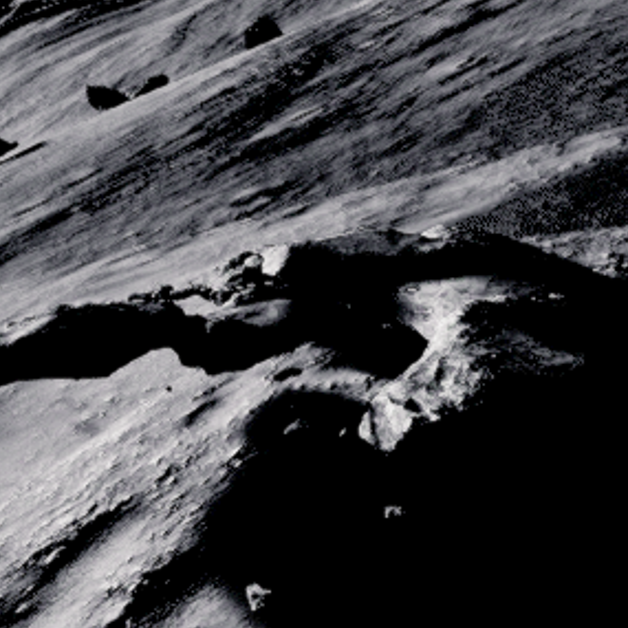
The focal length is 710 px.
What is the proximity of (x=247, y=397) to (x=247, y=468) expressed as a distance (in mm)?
1172

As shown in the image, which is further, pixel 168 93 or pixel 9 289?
pixel 168 93

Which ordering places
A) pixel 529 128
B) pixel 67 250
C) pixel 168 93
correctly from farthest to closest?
pixel 168 93, pixel 67 250, pixel 529 128

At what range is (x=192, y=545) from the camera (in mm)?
3199

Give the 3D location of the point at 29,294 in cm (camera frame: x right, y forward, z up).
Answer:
(-463, 1119, 36)

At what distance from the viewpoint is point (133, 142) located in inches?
789

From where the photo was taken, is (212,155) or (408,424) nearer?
(408,424)

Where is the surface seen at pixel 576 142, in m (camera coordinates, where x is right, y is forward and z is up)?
(4.04, 10.99, 2.73)

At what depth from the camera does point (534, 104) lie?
41.5 feet

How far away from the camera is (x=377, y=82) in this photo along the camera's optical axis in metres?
16.7

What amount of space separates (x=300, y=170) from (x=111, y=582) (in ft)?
36.1

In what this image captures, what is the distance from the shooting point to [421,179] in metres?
11.4

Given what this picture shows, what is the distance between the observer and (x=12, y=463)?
5.65 metres

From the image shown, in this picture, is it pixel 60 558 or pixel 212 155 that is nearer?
pixel 60 558

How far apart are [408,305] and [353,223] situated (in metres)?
5.12

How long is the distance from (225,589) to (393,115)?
1286 cm

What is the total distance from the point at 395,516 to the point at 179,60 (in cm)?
6703

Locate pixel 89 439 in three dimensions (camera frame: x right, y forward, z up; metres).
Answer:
(-1.83, 5.71, -0.98)

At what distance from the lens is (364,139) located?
1384 centimetres

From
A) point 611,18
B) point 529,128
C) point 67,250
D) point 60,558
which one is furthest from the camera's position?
point 611,18

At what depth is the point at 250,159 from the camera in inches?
585

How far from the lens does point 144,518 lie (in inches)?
146

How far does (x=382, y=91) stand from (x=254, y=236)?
23.8 ft
